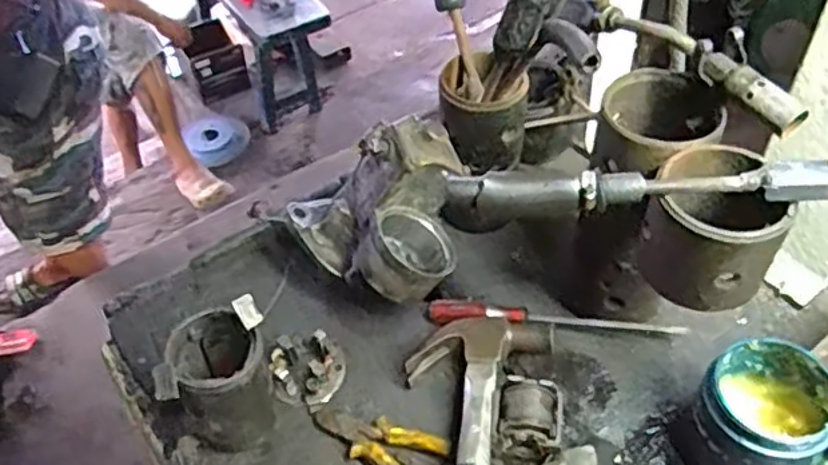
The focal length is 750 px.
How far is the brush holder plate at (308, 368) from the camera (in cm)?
68.6
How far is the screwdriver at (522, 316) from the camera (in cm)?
69.2
